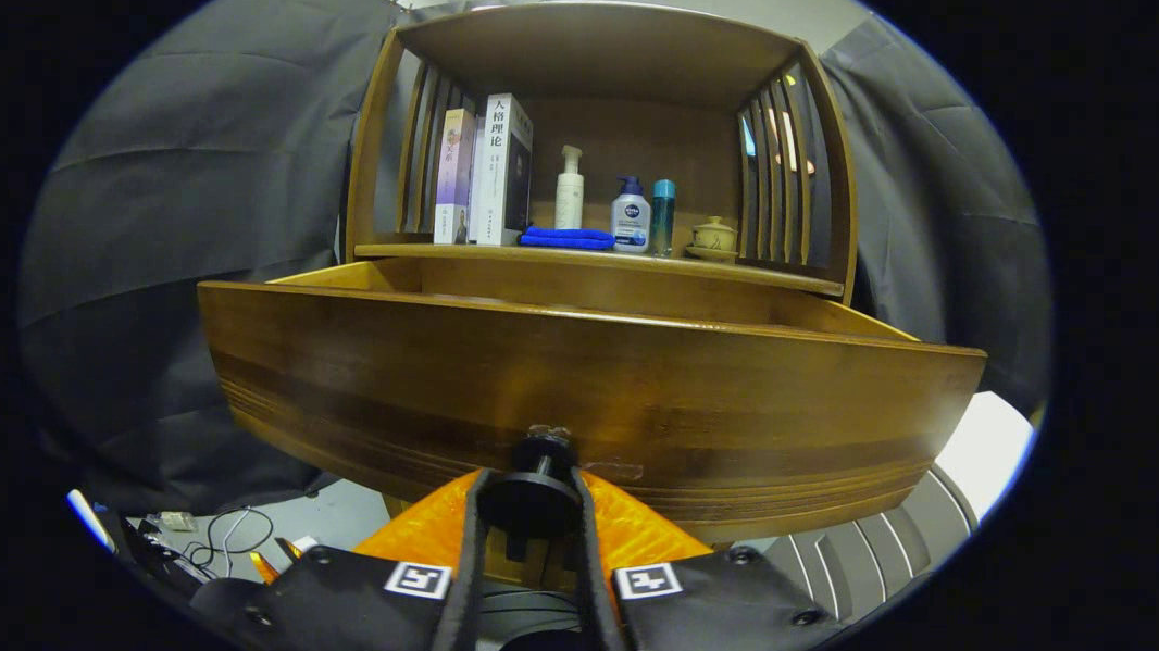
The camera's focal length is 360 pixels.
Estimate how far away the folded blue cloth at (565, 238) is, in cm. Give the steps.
Actual size: about 13.1 cm
Endpoints: (520, 236), (615, 241)
Size in pixels = sqrt((615 - 520)^2 + (241 - 236)^2) = 95 px
Distance = focal length * actual size / size in pixels = 360 * 13.1 / 95 = 49.6 cm
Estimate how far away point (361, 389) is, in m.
0.154
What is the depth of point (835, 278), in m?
0.267
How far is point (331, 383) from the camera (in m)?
0.158
